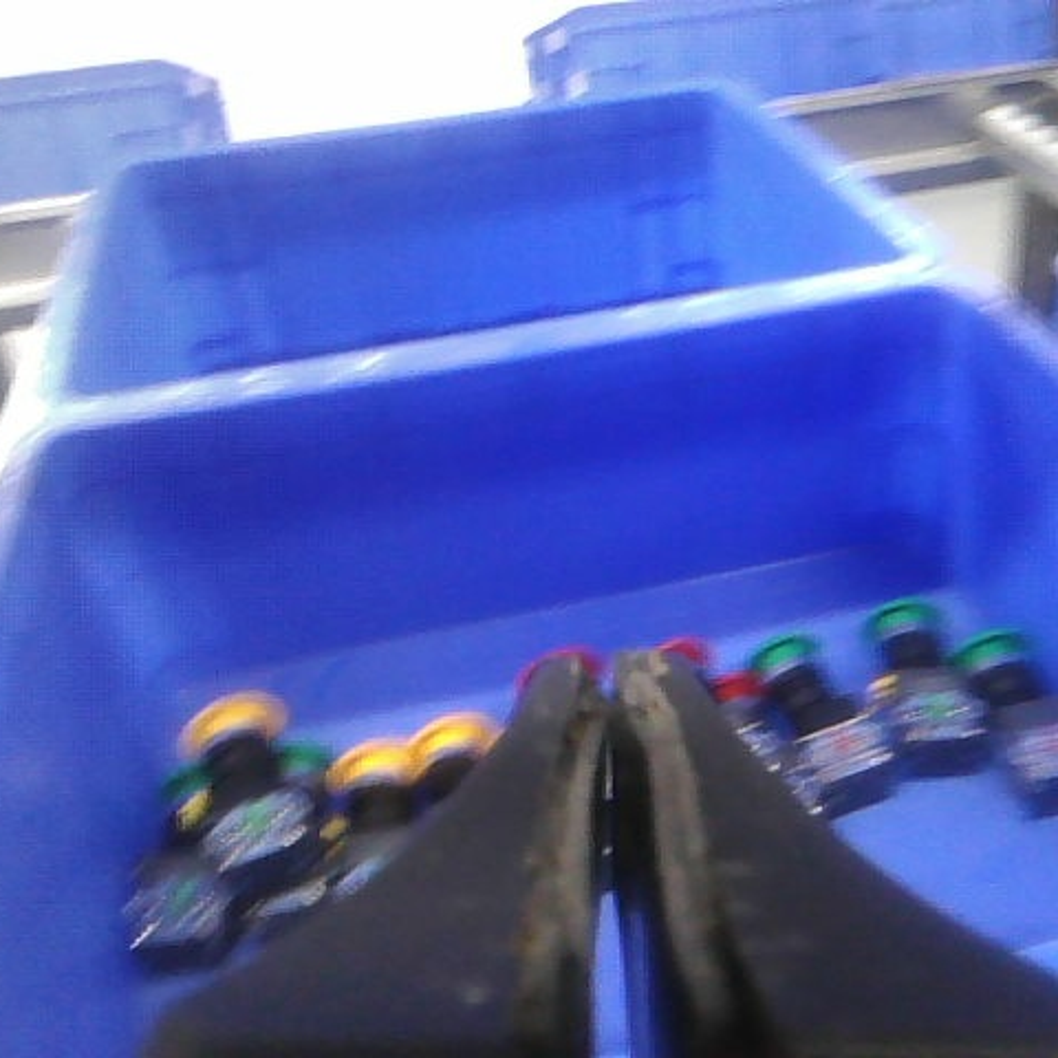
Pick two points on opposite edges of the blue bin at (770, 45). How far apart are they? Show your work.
Physical size ~ 51.3 cm
Edges: (527, 49), (873, 49)
Size in the image = 873 - 527 = 346 px
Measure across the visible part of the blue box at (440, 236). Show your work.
Physical size ~ 42.6 cm
Edges: (67, 289), (859, 178)
Size in the image = sqrt((859 - 67)**2 + (289 - 178)**2) = 800 px
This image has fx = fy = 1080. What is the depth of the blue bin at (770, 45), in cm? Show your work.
Depth = focal length * physical size / size in the image = 1080 * 51.3 / 346 = 160.1 cm
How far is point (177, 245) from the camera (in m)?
0.730
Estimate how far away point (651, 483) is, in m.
0.529
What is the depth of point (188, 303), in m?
0.746
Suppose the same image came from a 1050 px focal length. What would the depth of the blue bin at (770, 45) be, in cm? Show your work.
Depth = focal length * physical size / size in the image = 1050 * 51.3 / 346 = 155.7 cm
